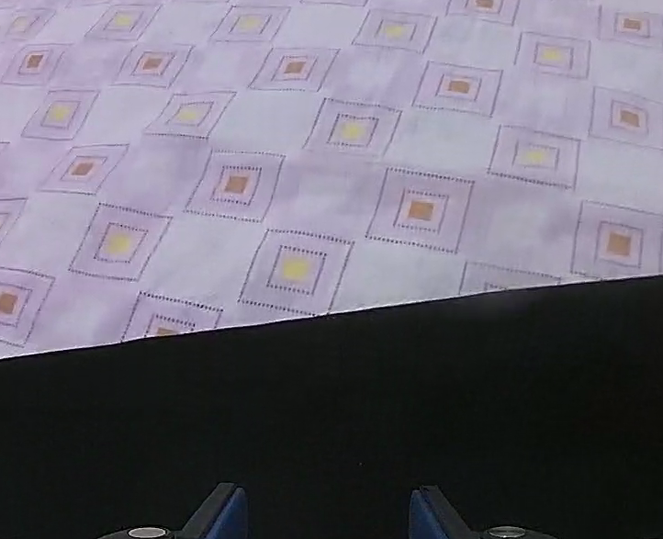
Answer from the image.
point (28,90) z distance from camera: 38.1 centimeters
point (14,177) depth (from camera): 33.9 centimeters
point (638,411) camera range: 22.5 centimeters
nearest to cam (point (331,504)|point (567,260)): Point (331,504)
point (522,478) depth value: 22.3 centimeters
